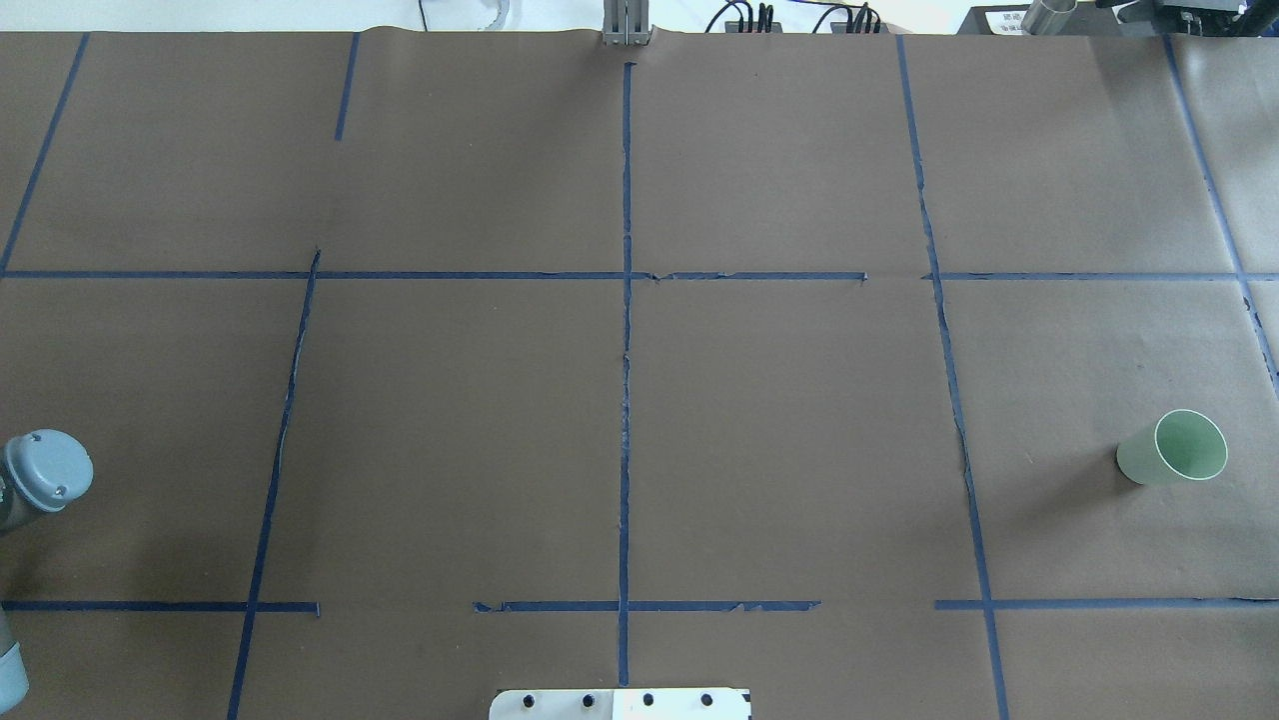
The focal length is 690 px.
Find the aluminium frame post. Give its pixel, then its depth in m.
(625, 22), 0.992 m
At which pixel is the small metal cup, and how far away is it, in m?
(1043, 18), 1.077 m
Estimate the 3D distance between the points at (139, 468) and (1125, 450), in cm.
113.8
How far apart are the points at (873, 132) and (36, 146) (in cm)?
116.4
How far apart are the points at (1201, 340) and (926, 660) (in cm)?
54.5
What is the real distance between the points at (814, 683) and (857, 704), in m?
0.048
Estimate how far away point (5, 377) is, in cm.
83.8
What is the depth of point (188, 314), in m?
0.869
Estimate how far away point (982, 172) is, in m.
0.956
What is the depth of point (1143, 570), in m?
0.773
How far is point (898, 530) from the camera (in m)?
0.787
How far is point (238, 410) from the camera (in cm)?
82.8
